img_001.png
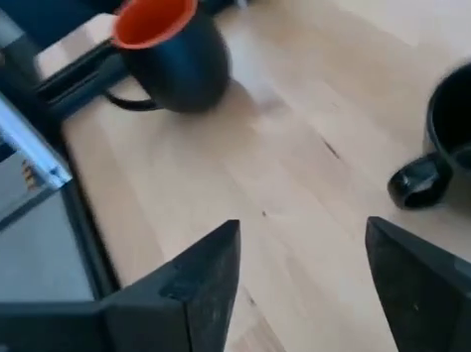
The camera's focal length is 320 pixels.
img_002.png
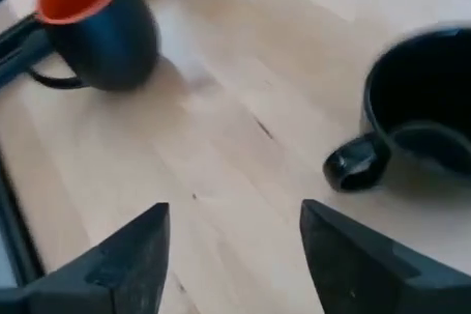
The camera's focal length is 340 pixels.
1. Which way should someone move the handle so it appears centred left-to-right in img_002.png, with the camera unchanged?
left
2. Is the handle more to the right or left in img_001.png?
right
